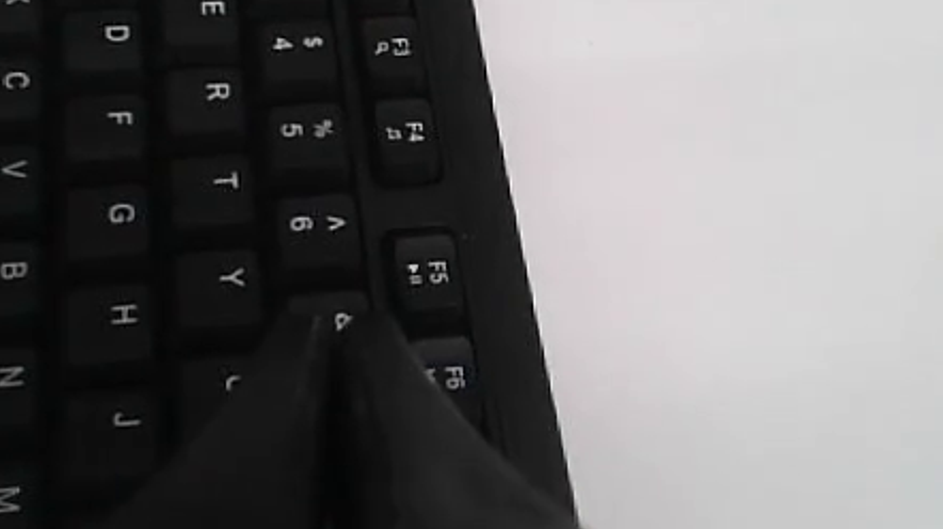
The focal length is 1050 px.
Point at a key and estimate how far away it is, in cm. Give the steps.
Location: (408, 139)
Opposite edges: (405, 102), (409, 185)
Apparent span = sqrt((409 - 405)**2 + (185 - 102)**2) = 83 px
True span ~ 1.7 cm
Distance from the camera = focal length * true span / apparent span = 1050 * 1.7 / 83 = 21.5 cm
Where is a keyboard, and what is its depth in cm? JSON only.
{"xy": [114, 86], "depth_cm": 20.3}
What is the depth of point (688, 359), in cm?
21.3
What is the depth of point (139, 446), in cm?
17.1
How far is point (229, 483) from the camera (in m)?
0.078
